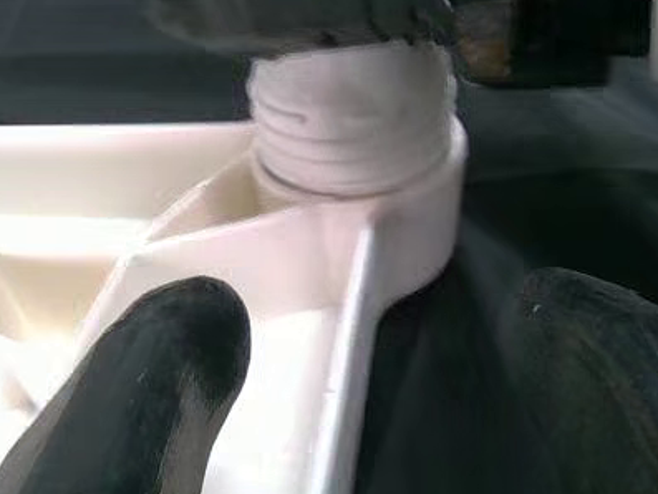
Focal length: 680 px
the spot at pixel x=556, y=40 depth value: 10.2 cm
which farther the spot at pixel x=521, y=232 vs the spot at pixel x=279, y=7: the spot at pixel x=521, y=232
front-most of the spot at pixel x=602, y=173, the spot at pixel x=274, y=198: the spot at pixel x=274, y=198
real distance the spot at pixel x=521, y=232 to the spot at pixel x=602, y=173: 3.6 cm
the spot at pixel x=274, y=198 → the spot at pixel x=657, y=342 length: 11.8 cm
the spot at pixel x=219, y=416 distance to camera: 8.8 cm
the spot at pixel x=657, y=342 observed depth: 7.1 cm
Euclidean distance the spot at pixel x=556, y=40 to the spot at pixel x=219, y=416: 7.3 cm
